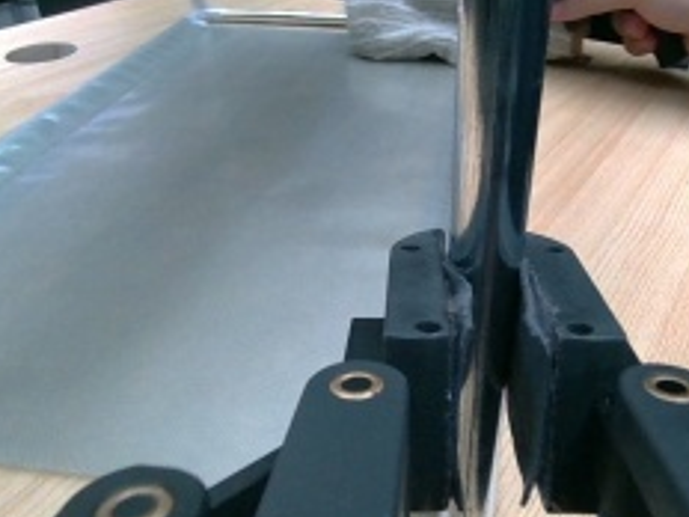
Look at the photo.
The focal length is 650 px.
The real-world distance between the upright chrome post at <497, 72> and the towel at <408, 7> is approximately 430 mm.
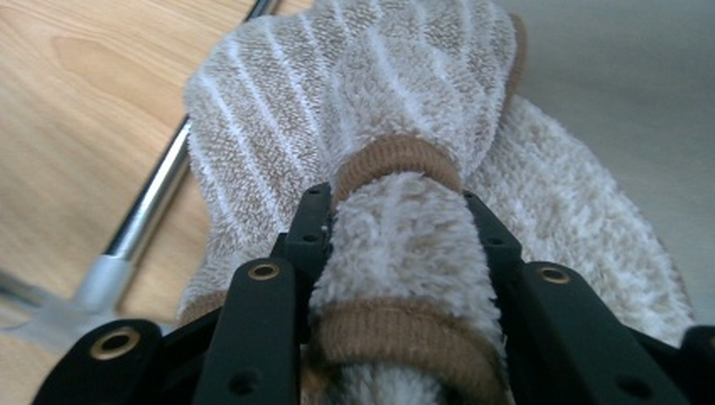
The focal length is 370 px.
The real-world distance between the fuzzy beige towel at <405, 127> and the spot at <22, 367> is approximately 124 mm.
